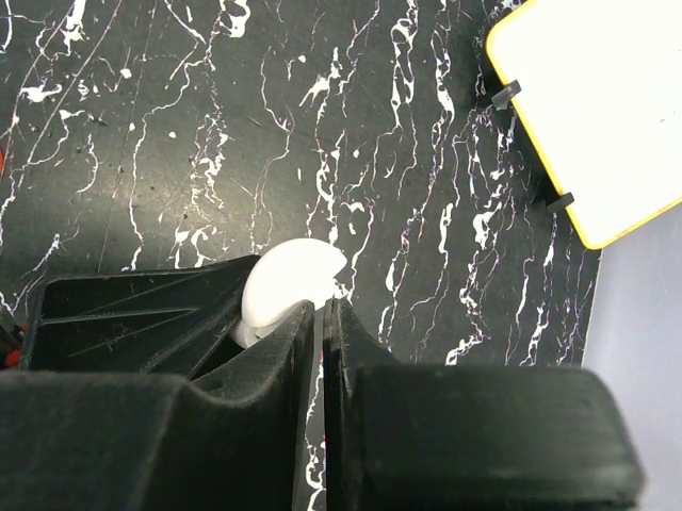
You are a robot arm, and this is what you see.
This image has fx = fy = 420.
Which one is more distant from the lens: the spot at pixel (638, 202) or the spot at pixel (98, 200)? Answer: The spot at pixel (638, 202), by depth.
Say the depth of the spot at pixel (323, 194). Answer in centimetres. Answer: Maybe 36.6 cm.
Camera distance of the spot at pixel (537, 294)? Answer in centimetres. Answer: 51.7 cm from the camera.
